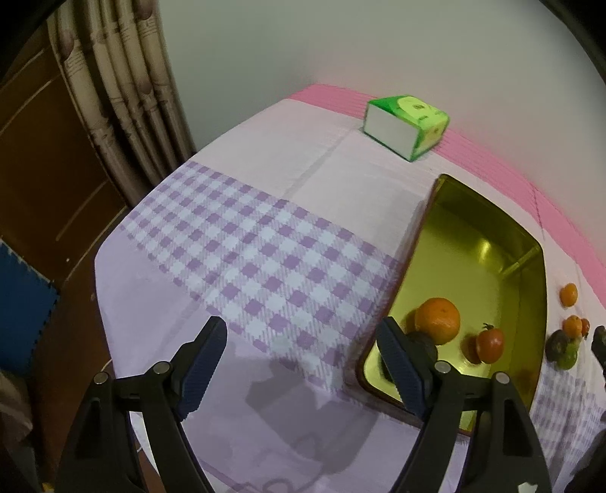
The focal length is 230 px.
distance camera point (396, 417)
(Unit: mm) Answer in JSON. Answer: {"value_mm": 144}
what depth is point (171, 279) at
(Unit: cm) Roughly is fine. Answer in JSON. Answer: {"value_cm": 20}
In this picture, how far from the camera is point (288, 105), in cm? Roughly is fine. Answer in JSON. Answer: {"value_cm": 38}
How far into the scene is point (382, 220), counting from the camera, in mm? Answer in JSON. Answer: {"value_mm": 240}
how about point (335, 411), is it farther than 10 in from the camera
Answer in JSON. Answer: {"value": false}
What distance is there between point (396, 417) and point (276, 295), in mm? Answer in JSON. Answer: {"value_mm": 146}
